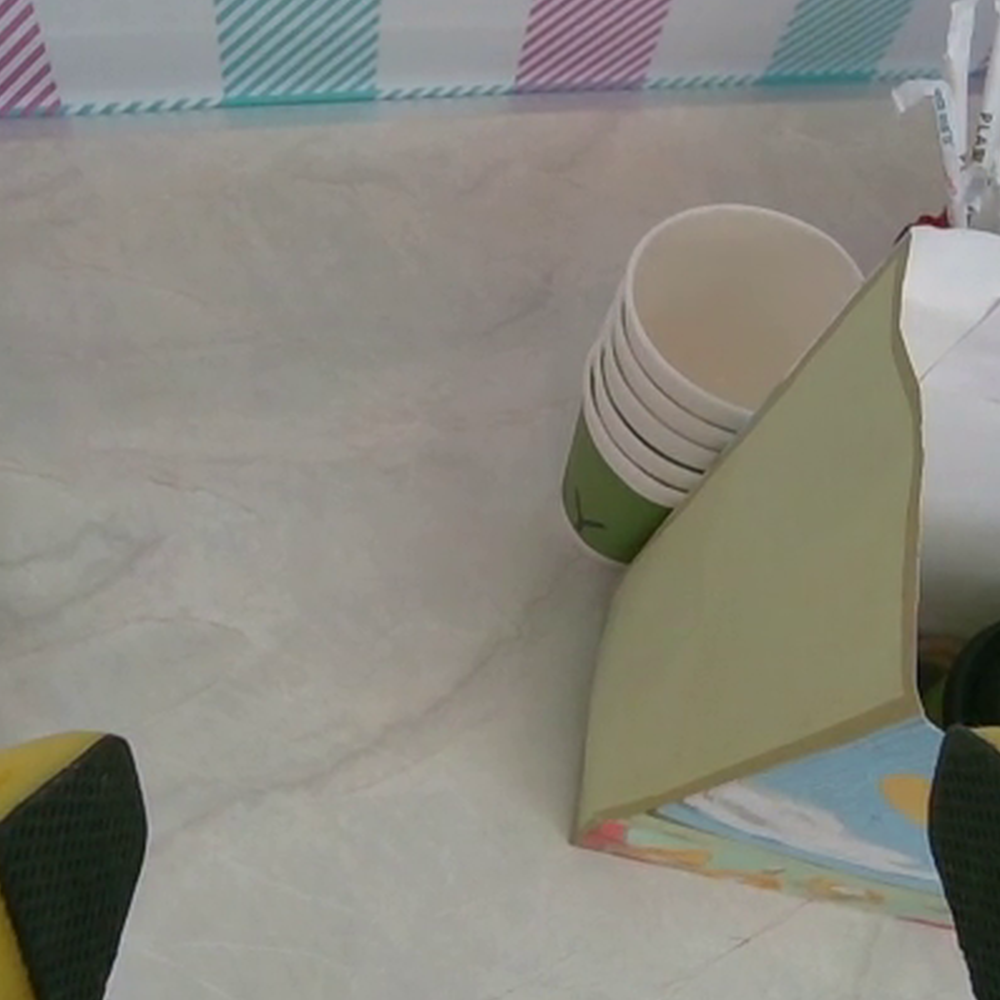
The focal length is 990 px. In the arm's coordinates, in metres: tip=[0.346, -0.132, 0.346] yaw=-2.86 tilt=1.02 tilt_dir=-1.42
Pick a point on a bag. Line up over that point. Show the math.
Bag: pixel (795, 559)
Going straight down, the gripper lands at: (358, 960)
Gap right in the image ≈ 0.087 m
Gap up in the image ≈ 0.075 m
Image right, in the arm's axes = (cos(yaw), sin(yaw)) = (cos(-2.86), sin(-2.86)) = (-0.961, -0.278)
Image up, in the arm's axes = (-sin(yaw), cos(yaw)) = (0.278, -0.961)
Move = gap right × image right + gap up × image up = 0.087 × (-0.961, -0.278) + 0.075 × (0.278, -0.961) = (-0.063, -0.096) m
New position = tip + move = (0.346, -0.132) + (-0.063, -0.096) = (0.283, -0.228) m
Length of the move = √((-0.063)² + (-0.096)²) = 0.115 m
Already lined up (within 0.02 m)? 0.115 ≥ 0.02, so no
